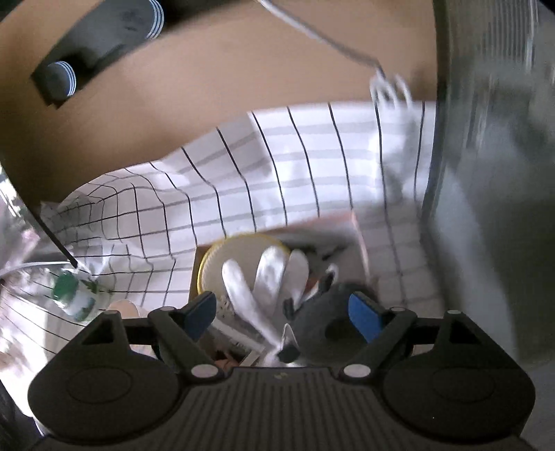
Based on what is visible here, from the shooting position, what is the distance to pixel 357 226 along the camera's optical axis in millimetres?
282

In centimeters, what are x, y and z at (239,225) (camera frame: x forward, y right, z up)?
(38.5, -5.8, 1.7)

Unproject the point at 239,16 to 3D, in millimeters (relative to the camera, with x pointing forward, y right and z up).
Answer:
(198, -42, 232)

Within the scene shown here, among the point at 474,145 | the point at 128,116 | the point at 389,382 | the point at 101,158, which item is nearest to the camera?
the point at 389,382

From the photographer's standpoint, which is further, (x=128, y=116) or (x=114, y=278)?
(x=114, y=278)

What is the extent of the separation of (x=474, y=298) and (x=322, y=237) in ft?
0.622

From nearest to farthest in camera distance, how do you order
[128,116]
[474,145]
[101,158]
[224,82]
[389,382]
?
[389,382], [474,145], [224,82], [128,116], [101,158]

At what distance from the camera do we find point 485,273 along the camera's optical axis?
158mm

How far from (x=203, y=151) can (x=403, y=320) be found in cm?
29.4

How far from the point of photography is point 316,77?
0.817 ft

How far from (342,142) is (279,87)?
3.85 inches

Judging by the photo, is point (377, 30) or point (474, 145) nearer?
point (474, 145)

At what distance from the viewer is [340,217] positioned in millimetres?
289

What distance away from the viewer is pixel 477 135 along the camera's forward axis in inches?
5.47

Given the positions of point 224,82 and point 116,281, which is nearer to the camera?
point 224,82

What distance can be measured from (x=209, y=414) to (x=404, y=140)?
0.948 feet

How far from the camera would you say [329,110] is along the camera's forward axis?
0.810 feet

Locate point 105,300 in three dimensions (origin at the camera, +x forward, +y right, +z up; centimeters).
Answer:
(40.2, -32.8, -12.0)

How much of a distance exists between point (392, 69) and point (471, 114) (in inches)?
5.22

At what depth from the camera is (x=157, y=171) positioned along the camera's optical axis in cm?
31.5

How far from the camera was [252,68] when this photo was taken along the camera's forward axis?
0.248m

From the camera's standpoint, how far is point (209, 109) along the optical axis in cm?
29.1

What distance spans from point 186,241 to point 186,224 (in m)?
0.028
